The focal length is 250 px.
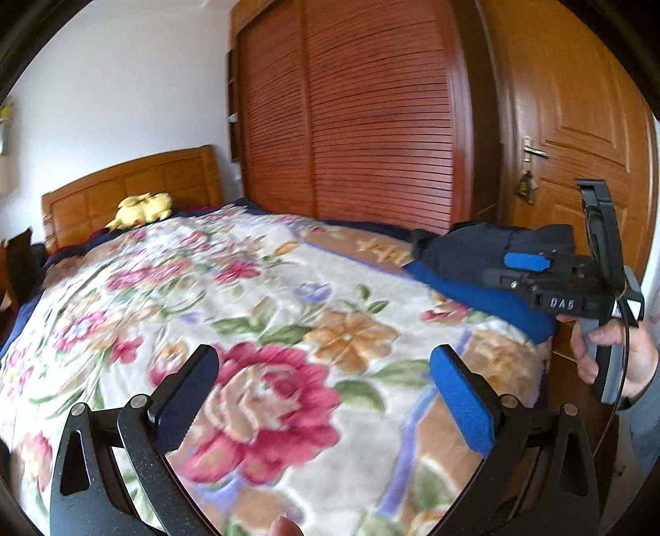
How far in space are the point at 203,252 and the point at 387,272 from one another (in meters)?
0.67

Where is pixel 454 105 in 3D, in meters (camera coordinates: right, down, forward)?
(0.369, -0.489, 0.529)

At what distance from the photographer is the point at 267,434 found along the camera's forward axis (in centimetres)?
26.6

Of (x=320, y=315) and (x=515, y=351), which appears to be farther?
(x=320, y=315)

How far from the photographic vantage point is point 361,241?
72.6cm

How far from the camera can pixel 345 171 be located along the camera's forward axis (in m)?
0.95

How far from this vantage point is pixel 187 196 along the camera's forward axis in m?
1.55

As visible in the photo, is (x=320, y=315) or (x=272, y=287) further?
(x=272, y=287)

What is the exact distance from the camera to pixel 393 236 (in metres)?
0.74

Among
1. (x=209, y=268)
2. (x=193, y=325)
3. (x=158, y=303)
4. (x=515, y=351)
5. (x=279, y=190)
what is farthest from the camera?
(x=279, y=190)

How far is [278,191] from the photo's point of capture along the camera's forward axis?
1.35m

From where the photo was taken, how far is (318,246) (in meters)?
0.75

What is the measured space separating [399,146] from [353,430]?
799 millimetres

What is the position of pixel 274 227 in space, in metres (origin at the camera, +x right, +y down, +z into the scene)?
(-0.173, -0.180, 0.885)

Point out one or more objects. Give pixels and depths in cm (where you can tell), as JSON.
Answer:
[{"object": "slatted wardrobe", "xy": [363, 116], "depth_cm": 77.7}, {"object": "wooden door", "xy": [578, 124]}, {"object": "dark navy garment", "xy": [462, 248], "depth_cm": 44.1}, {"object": "yellow plush toy", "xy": [142, 208], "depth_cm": 121.6}, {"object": "floral blanket", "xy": [256, 297], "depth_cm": 56.6}, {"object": "wooden headboard", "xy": [124, 182], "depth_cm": 122.1}]

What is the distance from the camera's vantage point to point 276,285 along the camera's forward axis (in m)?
0.61

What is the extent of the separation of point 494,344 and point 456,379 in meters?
0.34

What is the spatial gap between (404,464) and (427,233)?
0.43m
